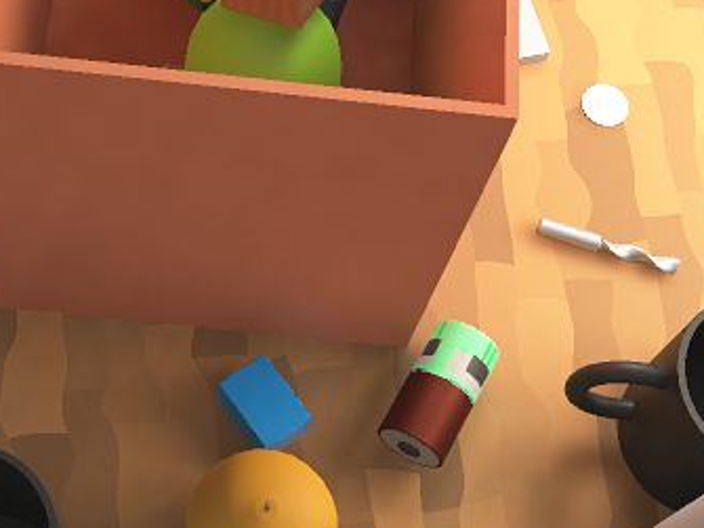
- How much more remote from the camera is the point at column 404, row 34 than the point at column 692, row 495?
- The point at column 404, row 34 is 109mm farther back.
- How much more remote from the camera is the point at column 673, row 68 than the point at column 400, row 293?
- The point at column 673, row 68 is 146mm farther back.
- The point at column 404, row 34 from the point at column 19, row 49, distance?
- Best guess: 211mm.
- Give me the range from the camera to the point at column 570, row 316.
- Estimated at 662mm.
